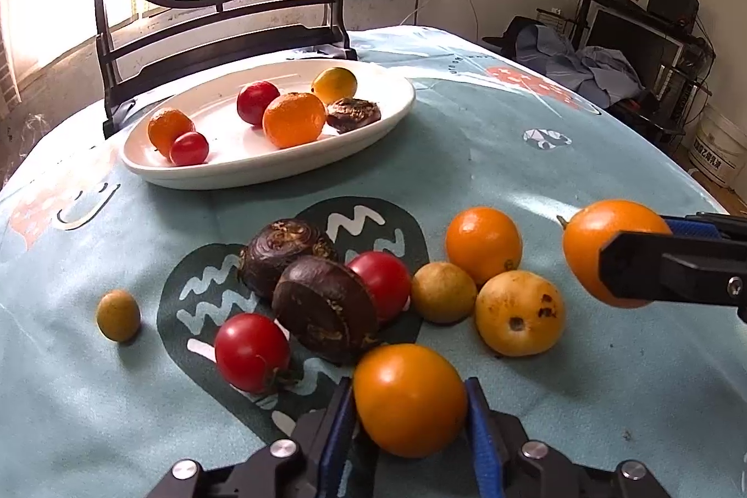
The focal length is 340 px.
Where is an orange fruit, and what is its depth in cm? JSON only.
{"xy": [409, 400], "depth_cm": 9.7}
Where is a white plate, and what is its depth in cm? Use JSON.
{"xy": [227, 168], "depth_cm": 15.4}
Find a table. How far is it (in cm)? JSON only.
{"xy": [601, 380], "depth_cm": 13.7}
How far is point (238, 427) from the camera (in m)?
0.113
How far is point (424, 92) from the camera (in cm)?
31.2
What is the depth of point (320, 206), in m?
0.187
